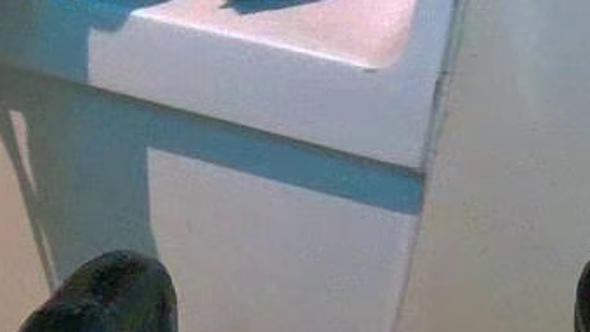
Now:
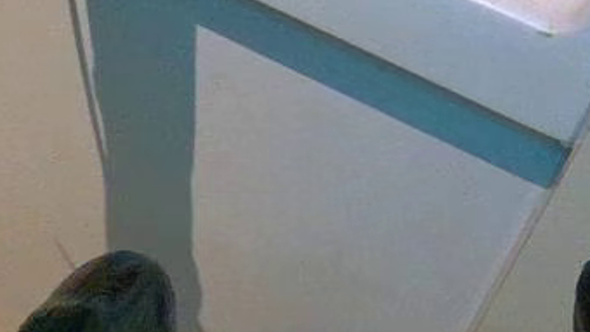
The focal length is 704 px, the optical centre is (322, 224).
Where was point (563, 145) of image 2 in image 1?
[416, 171]
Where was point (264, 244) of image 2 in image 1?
hidden
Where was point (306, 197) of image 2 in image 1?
[200, 270]
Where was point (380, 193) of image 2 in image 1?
[268, 252]
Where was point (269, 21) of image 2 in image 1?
[120, 108]
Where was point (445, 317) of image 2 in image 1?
out of view
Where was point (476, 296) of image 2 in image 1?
out of view
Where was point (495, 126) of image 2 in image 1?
[354, 165]
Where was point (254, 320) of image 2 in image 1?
out of view
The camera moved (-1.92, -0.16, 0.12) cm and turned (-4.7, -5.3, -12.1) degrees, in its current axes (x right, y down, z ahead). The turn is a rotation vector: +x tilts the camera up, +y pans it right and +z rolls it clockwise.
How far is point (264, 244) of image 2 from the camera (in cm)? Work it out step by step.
Same point in image 1: hidden, so can't triangulate
Depth by eye ~ 37.7 cm
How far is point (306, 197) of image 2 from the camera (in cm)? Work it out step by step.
Same point in image 1: (200, 270)
Lens distortion: small
With the camera's turn undone = (200, 270) rotated by (4.7, 5.3, 12.1) degrees = (265, 193)
Parallax in x = 265 - 306 = -41 px
Pixels from centre = 265 - 322 = -57 px
Depth = (focal length * move right - pixels from centre * move ahead) / parallax = (704 * (-1.92) - (-57) * 0.12) / (-41) = (-1351.68 - (-6.84)) / (-41) = -1344.84 / (-41) = 32.8 cm
